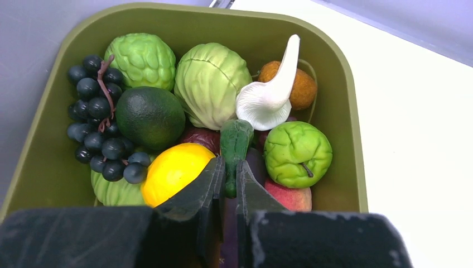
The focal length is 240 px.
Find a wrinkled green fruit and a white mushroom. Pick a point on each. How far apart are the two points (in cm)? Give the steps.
Wrinkled green fruit: pixel (296, 151), depth ≈ 22.4 cm
White mushroom: pixel (268, 100), depth ≈ 23.4 cm
Offset across the image ≈ 5.4 cm
Depth offset = 23.4 - 22.4 = 1.0 cm
Distance = √(offset across the image² + depth offset²) = √(5.4² + 1.0²) = 5.5 cm
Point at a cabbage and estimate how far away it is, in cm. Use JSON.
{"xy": [210, 84], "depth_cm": 24.1}
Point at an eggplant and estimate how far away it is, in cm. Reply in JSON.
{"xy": [256, 163], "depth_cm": 24.2}
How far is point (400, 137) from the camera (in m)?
0.394
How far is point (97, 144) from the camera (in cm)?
20.7
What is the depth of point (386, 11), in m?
0.464
